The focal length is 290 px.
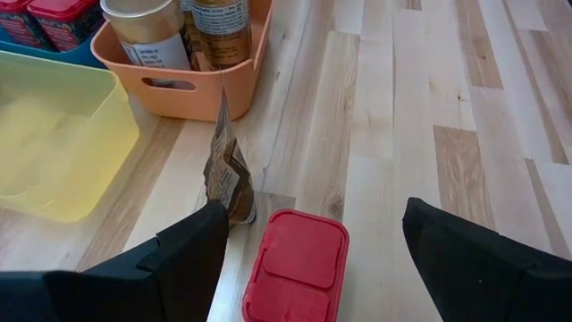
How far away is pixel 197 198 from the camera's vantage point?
0.870 feet

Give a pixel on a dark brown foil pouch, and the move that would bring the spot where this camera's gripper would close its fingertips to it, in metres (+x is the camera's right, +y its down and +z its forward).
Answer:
(227, 174), offset (-0.054, -0.011, 0.099)

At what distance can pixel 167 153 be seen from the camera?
0.29m

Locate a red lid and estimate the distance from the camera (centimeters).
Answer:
(295, 277), 15.2 centimeters

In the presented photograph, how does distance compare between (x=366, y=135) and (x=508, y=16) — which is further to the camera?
(x=508, y=16)

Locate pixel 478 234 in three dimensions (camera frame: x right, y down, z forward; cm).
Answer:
(4.9, 1.8, 7.3)

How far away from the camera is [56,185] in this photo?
214 millimetres

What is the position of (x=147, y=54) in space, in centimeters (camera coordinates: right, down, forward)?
(-12.0, -9.4, 24.6)

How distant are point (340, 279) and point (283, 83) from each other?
0.825 feet

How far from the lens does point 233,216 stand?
22.3 cm

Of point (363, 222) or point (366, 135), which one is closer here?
point (363, 222)

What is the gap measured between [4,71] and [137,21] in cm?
17.5

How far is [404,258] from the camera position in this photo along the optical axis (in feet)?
0.79

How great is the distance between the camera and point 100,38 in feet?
0.84

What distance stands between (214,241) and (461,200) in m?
0.26

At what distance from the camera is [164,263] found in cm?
6.2

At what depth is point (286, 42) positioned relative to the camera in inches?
15.34

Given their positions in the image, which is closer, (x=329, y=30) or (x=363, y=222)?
(x=363, y=222)

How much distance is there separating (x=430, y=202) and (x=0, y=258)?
0.37 meters
